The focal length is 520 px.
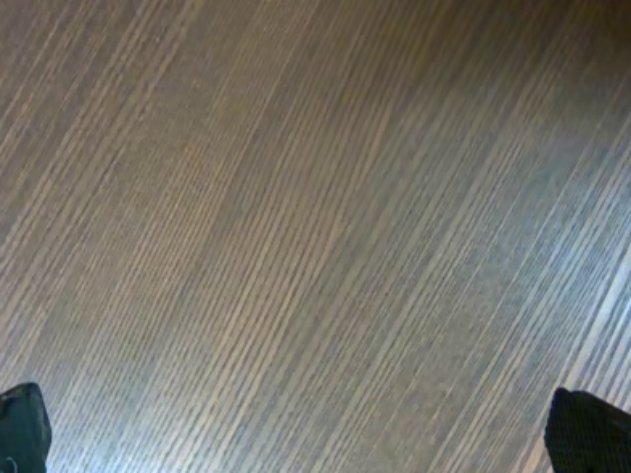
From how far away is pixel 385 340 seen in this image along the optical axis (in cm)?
23.6

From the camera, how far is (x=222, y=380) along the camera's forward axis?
0.769 feet

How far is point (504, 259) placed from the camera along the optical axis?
0.236m

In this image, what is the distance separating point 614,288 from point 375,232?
4.36 inches

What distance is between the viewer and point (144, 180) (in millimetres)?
235

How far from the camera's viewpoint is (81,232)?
0.235 metres

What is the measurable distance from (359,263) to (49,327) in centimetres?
14.3

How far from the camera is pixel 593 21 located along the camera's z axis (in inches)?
9.40

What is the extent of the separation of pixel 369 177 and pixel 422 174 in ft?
0.079

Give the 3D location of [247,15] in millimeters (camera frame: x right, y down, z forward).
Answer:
(-32, -102, 237)

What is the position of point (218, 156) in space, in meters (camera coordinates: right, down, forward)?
(-0.044, -0.036, 0.236)

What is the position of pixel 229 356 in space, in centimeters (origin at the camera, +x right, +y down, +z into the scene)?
(-3.8, 5.3, 23.5)

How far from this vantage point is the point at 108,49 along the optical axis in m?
0.236

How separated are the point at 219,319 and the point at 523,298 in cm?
13.7

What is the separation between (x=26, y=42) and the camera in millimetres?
236

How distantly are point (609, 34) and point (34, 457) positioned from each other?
0.271m

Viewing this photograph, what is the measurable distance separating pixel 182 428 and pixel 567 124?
0.728 feet

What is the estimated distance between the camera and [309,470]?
23.4 centimetres
